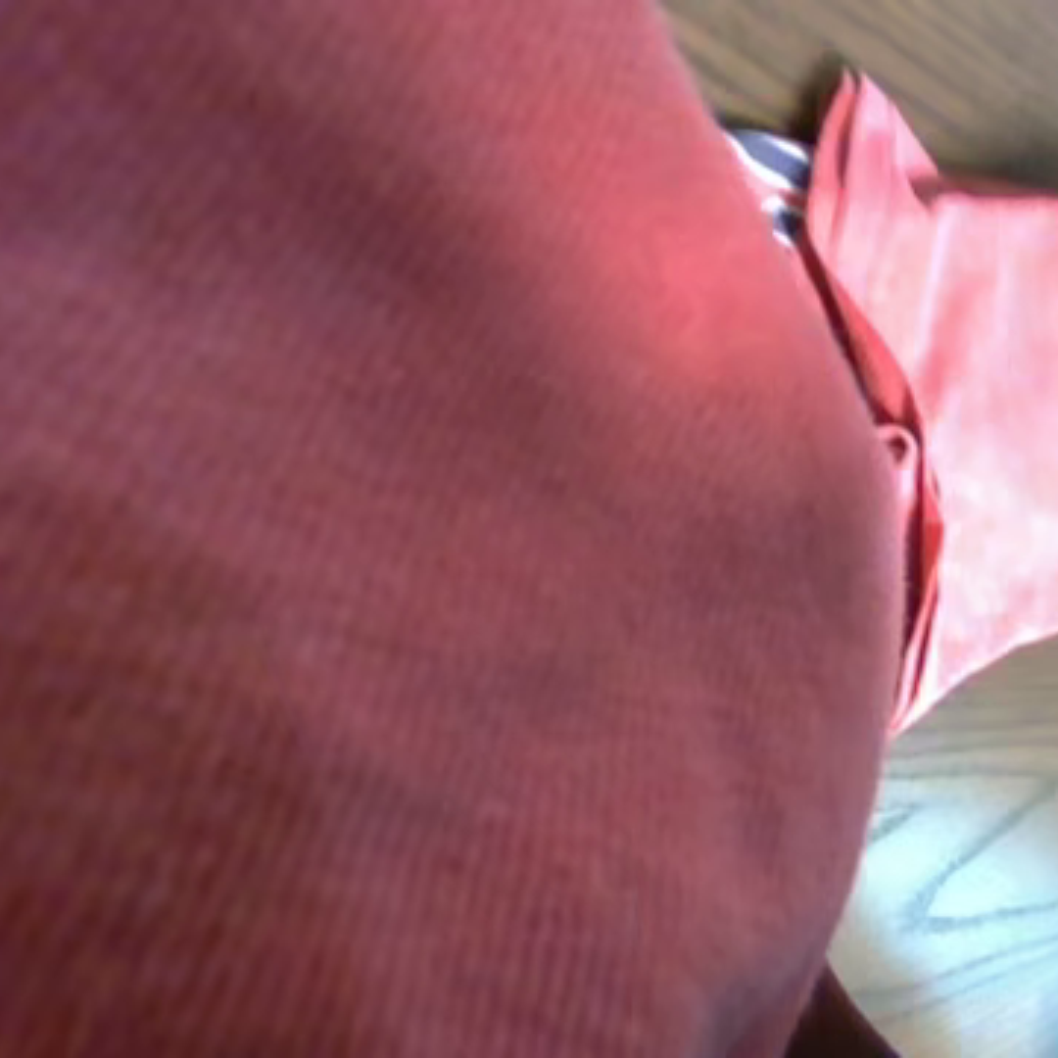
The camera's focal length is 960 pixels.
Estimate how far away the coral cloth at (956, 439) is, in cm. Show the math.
Real span ≈ 15.8 cm
Edge pixels: (917, 715), (992, 194)
Span in pixels = √((992 − 917)² + (715 − 194)²) = 526 px
Depth = focal length × real span ÷ span in pixels = 960 × 15.8 ÷ 526 = 28.8 cm
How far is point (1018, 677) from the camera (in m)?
0.40
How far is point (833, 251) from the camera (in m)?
0.25
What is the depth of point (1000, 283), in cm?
28.4
